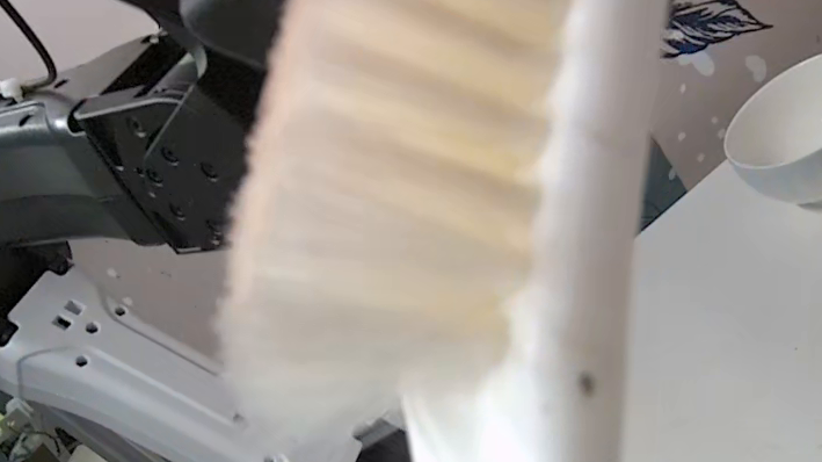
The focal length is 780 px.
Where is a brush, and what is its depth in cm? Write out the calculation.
Position in the image: (509, 272)
Endpoints: (225, 299), (625, 335)
Size in pixels = √((625 − 225)² + (335 − 299)²) = 402 px
True size ≈ 3.3 cm
Distance = focal length × true size / size in pixels = 780 × 3.3 / 402 = 6.4 cm
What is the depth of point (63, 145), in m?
0.278
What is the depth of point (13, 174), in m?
0.298
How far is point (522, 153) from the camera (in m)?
0.063
